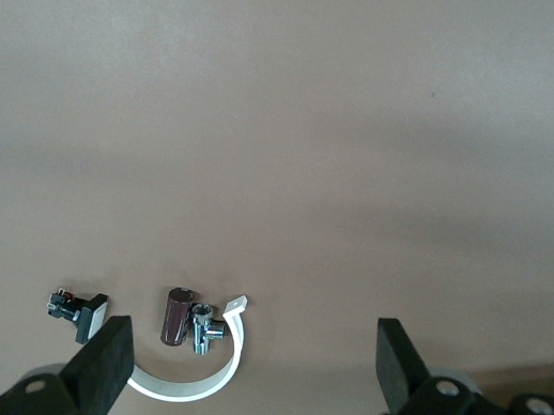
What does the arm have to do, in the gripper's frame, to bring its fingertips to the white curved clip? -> left by 0.135 m, down by 0.224 m and forward by 0.329 m
